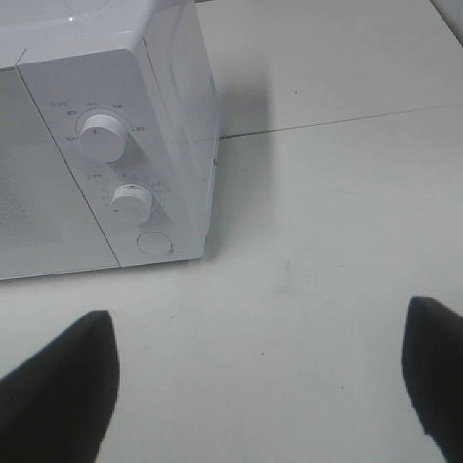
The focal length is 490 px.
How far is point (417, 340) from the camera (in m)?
0.106
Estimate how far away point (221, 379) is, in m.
0.425
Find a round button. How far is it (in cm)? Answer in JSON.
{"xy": [104, 136], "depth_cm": 39.1}
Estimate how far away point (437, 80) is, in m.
0.739
